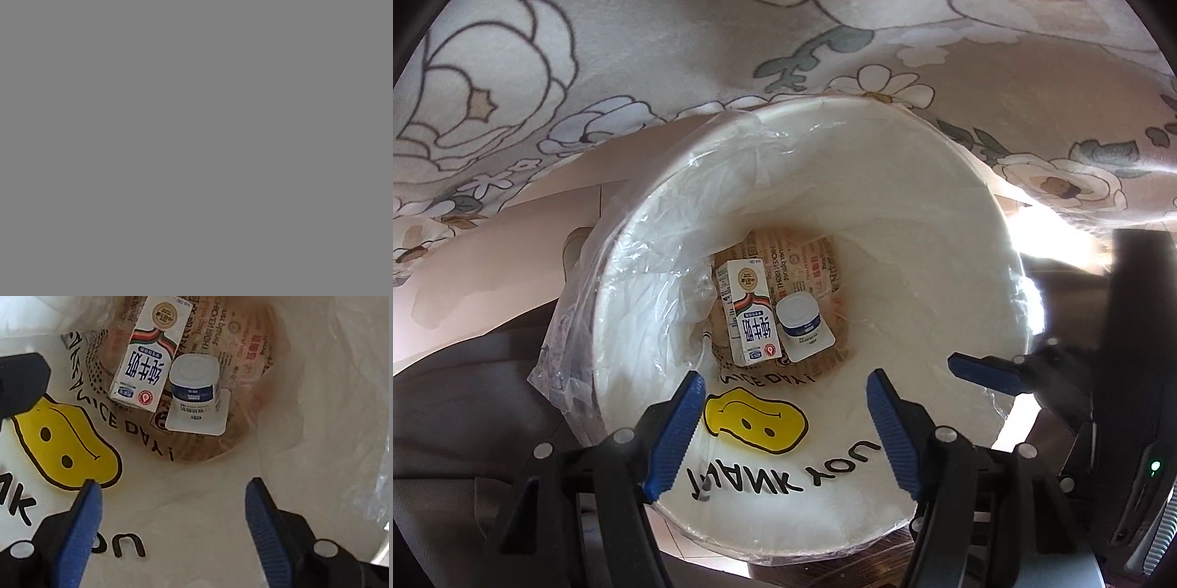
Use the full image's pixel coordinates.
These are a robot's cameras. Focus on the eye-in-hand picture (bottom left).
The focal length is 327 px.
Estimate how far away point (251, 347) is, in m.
0.35
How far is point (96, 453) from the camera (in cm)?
27.1
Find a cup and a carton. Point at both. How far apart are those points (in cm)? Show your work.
Cup: pixel (195, 392), depth: about 32.2 cm
Carton: pixel (148, 359), depth: about 33.7 cm
Gap across the image: about 5.9 cm
Depth gap = 33.7 - 32.2 = 1.5 cm
Distance = sqrt(gap across the image^2 + depth gap^2) = sqrt(5.9^2 + 1.5^2) = 6.1 cm
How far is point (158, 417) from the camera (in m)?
0.35
